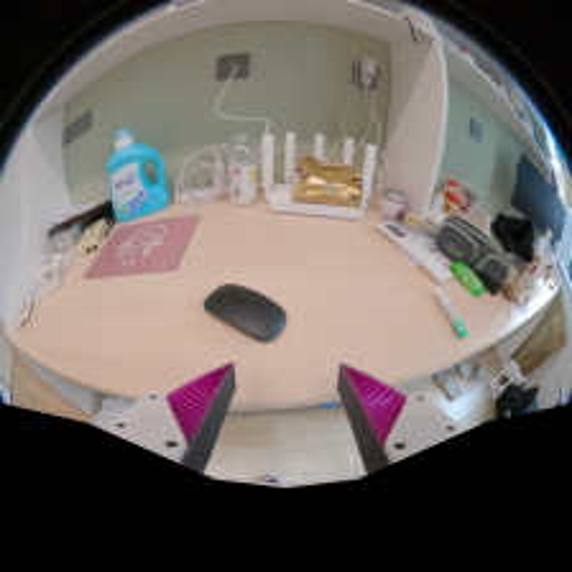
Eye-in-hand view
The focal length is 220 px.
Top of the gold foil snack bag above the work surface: 116 millimetres
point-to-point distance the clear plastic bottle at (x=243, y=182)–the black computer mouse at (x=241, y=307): 343 millimetres
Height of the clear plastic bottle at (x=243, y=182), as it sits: 167 millimetres
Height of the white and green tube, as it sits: 16 millimetres
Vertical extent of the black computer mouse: 21 millimetres
